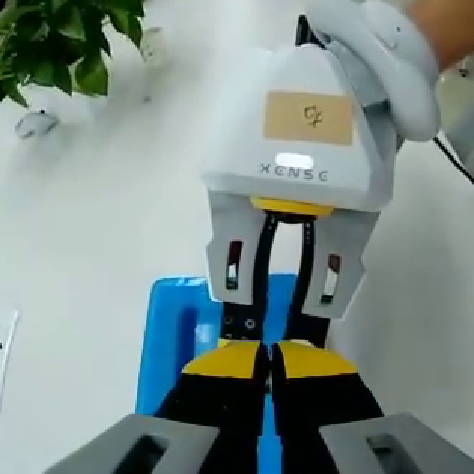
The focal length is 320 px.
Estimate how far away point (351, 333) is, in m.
0.251
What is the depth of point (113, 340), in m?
0.262
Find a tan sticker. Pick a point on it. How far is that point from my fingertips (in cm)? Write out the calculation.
Where the fingertips would meet: at (276, 347), depth ≈ 11.6 cm
Tan sticker: at (309, 116), depth ≈ 8.8 cm
Ahead = object depth - fingertip depth = 8.8 - 11.6 = -2.8 cm
Right of the fingertips ≈ 0.8 cm
Down from the fingertips ≈ -8.2 cm
Total distance = √(ahead² + right² + down²) = √((-2.8)² + 0.8² + (-8.2)²) = 8.7 cm
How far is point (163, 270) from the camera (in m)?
0.313
